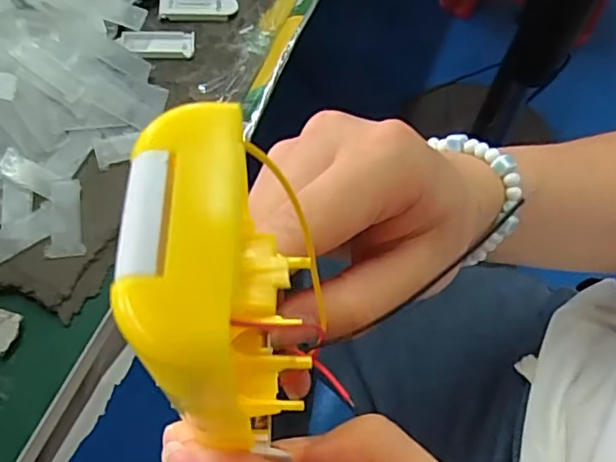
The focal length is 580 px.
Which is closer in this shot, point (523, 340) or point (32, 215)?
point (32, 215)

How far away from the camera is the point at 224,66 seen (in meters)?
0.415

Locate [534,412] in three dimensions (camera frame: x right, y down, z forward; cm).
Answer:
(14.9, 12.1, 38.7)

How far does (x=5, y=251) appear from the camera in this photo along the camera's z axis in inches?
12.88

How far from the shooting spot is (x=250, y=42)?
428 millimetres

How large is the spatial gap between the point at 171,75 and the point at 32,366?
0.216m

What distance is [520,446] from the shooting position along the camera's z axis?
378 mm

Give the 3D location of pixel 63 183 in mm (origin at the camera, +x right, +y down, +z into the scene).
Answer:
(-148, -28, 345)

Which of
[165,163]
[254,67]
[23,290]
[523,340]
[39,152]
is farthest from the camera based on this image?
[523,340]

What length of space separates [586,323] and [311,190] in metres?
0.325

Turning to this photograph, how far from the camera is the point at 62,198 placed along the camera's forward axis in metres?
0.343

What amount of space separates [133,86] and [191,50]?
5.7cm

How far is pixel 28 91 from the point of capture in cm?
35.6

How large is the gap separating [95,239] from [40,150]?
7.1 centimetres

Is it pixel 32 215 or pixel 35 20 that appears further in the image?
pixel 35 20

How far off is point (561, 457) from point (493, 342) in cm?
12.6

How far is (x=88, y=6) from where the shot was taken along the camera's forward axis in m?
0.387

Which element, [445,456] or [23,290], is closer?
[23,290]

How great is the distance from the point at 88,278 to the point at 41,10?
18.0 centimetres

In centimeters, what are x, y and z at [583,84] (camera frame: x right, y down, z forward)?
(72.2, -38.2, 159.4)

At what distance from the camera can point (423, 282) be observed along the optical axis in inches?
7.62

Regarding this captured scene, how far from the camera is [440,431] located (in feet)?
1.476

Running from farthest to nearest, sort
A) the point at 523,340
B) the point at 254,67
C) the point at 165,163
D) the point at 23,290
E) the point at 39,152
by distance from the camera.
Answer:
the point at 523,340 > the point at 254,67 > the point at 39,152 > the point at 23,290 > the point at 165,163
